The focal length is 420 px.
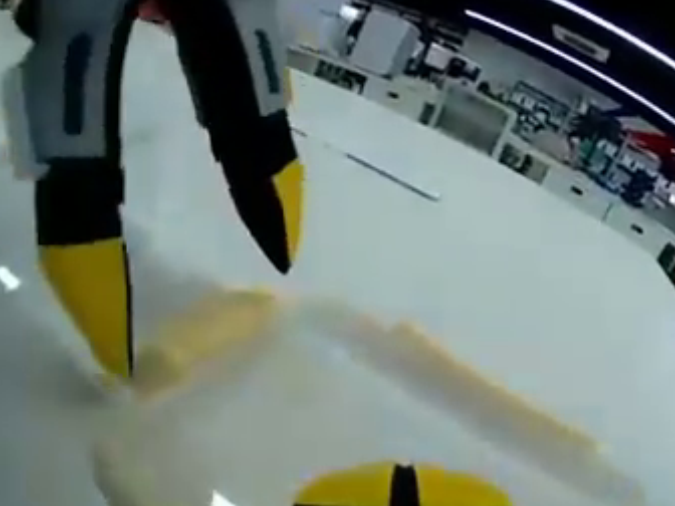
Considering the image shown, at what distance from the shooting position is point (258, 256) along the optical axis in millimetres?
234

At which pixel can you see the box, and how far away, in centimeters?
(400,398), 17.3 centimeters

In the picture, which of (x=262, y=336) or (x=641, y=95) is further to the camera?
(x=641, y=95)

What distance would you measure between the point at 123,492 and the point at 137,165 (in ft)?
0.796

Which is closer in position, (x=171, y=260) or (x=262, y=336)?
(x=262, y=336)

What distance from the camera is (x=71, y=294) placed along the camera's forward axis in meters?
0.098

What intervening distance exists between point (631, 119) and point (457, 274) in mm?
5752

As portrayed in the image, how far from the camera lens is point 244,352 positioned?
16.7 centimetres

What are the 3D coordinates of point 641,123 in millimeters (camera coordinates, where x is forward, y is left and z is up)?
(4293, -3868, 1803)

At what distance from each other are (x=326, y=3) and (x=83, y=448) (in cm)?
380.3

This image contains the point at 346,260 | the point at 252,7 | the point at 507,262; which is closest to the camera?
the point at 252,7

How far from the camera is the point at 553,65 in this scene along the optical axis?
4609 millimetres

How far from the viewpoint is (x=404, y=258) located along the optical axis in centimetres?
29.8

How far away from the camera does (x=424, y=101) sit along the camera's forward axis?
2.373m

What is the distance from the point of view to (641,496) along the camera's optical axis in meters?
0.147

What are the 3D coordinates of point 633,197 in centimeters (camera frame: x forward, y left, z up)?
(253.0, -213.7, 44.9)

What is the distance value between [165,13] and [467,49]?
5810 millimetres

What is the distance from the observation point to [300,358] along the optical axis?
175 mm
